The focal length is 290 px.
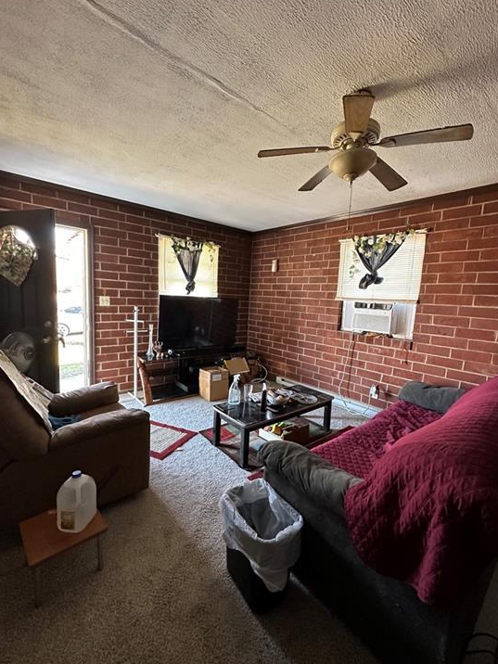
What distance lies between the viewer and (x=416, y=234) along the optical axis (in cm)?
295

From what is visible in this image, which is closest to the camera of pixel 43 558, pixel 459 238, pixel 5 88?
pixel 43 558

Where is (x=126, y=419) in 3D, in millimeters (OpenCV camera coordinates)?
(-761, 545, 1811)

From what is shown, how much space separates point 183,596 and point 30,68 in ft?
8.35

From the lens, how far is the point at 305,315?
13.3 ft

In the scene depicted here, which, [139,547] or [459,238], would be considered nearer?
[139,547]

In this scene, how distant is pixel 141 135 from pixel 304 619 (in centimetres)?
277

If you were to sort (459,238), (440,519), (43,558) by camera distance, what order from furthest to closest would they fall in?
1. (459,238)
2. (43,558)
3. (440,519)

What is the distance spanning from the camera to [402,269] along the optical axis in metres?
3.08

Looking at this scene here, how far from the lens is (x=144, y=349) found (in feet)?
12.5

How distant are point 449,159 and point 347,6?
1.50m

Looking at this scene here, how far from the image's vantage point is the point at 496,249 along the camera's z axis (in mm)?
2512

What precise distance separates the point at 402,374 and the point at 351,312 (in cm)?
90

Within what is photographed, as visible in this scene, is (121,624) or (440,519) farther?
(121,624)

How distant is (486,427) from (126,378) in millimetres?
3576

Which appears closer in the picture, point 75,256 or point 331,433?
point 331,433

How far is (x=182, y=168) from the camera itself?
240cm

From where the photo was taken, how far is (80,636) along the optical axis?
116 centimetres

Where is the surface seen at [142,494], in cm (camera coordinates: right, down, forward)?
(-72, 110, 197)

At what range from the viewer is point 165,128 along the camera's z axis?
1.80 metres

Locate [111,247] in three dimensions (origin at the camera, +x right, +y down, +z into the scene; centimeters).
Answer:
(-160, -99, 339)

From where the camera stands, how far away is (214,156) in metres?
2.15

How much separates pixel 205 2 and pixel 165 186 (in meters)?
1.98
